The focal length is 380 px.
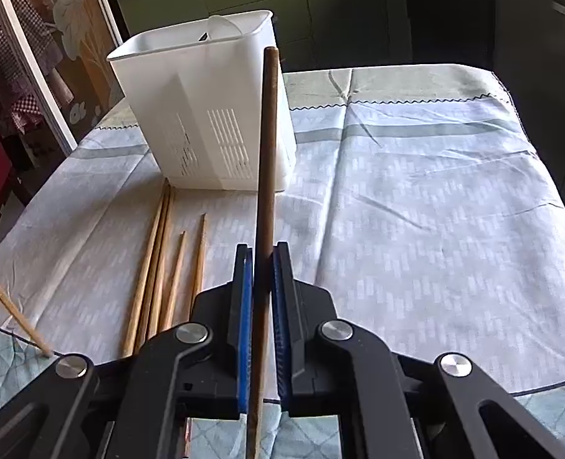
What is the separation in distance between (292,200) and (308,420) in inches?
7.76

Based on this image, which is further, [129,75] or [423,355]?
[129,75]

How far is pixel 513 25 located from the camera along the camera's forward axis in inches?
31.42

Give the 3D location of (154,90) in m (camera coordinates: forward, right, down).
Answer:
(0.296, -0.109, -0.116)

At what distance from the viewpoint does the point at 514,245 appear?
26.7 centimetres

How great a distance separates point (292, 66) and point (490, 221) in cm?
173.7

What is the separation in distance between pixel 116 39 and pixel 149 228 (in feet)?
4.94

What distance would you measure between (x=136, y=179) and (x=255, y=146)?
17.7 cm

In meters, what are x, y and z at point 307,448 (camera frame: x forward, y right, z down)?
(0.205, 0.017, 0.134)

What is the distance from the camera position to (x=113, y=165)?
45.4 cm

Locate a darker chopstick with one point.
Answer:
[266,154]

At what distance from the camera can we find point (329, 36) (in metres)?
1.72

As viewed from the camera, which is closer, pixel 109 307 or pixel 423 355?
pixel 423 355

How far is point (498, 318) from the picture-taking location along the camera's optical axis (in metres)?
0.23

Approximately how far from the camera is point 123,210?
1.276 feet

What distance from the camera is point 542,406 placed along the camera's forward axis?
0.598 ft

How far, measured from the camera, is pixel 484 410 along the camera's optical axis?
0.210 ft

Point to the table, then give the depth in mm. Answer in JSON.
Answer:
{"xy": [433, 217], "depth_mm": 305}

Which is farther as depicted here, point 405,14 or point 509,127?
point 405,14
